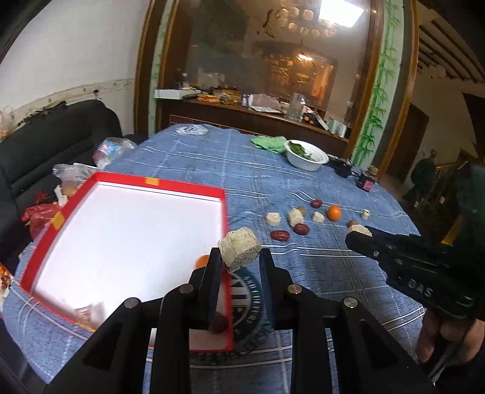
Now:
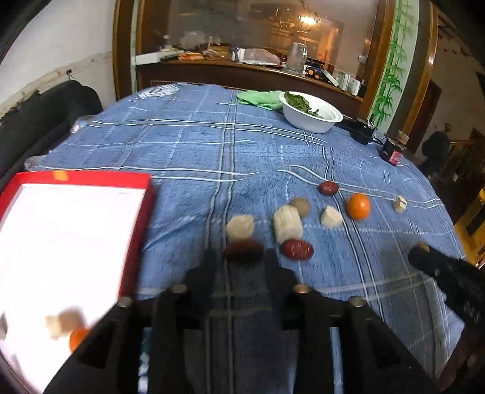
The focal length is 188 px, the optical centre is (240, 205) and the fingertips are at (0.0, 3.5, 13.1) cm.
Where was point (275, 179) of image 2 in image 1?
[287, 197]
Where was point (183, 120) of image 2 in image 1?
[220, 158]
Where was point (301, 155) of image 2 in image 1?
[300, 185]
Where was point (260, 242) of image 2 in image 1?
[283, 225]
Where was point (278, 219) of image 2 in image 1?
[291, 214]
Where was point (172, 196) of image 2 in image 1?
[232, 203]
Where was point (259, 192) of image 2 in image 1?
[279, 203]
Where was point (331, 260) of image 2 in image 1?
[319, 237]
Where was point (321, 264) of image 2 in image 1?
[314, 238]
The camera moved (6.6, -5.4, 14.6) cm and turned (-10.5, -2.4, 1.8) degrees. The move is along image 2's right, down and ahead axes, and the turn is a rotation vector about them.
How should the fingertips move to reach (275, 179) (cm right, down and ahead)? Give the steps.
In image 1: (287, 197)
Lens distortion: too large to triangulate
Estimated depth ≈ 19.5 cm
Right of the camera = (x − centre x) × depth / focal length = (275 − 240) × 19.5 / 188 = 3.6 cm
Down from the camera = (y − centre y) × depth / focal length = (179 − 205) × 19.5 / 188 = -2.7 cm
Offset = (right, down, depth) − fingertips = (3.6, -2.7, 19.5) − (0.0, 3.5, 13.1) = (3.6, -6.2, 6.4) cm
Between the fingers? no
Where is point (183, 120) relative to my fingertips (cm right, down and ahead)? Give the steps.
In image 1: (220, 158)
Lens distortion: too large to triangulate
Estimated depth ≈ 29.6 cm
Right of the camera ≈ -10.1 cm
Down from the camera ≈ -15.0 cm
Offset = (right, down, depth) − fingertips = (-10.1, -15.0, 29.6) − (0.0, 3.5, 13.1) = (-10.1, -18.5, 16.5) cm
Between the fingers? no
